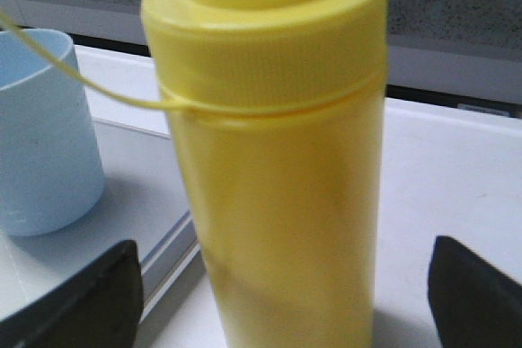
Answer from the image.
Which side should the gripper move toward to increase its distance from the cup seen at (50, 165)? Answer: right
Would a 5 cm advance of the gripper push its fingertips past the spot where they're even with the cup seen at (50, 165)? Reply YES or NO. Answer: NO.
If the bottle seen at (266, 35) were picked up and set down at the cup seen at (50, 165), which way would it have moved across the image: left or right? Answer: left
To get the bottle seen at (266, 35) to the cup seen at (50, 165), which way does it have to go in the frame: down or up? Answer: down
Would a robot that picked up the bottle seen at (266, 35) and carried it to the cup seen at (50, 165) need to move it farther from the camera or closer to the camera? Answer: farther
